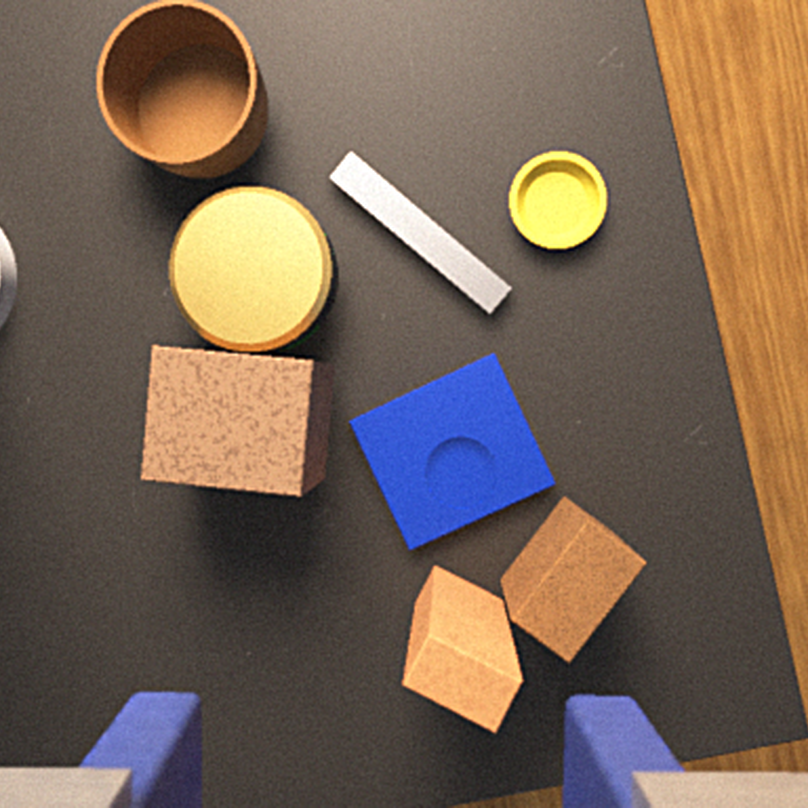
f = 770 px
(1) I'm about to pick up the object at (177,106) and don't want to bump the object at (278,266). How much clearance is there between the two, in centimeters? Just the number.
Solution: 1.6
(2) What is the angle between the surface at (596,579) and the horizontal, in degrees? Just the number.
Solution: 0
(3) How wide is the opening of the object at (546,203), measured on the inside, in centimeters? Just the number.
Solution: 4.4
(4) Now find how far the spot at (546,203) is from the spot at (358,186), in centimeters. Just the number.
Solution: 10.1
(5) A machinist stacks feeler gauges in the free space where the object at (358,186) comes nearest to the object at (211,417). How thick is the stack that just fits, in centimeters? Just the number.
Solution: 7.6
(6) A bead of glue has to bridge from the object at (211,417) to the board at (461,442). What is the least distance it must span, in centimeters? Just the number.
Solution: 1.2
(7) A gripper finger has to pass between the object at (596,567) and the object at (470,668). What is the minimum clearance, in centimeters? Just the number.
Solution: 0.8
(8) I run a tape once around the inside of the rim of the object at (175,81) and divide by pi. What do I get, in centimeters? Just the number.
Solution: 7.6
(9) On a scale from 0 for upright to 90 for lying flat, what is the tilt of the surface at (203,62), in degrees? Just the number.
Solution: 90
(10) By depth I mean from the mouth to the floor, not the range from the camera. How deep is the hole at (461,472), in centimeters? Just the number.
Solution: 0.3
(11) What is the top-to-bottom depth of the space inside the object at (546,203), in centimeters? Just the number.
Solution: 0.8
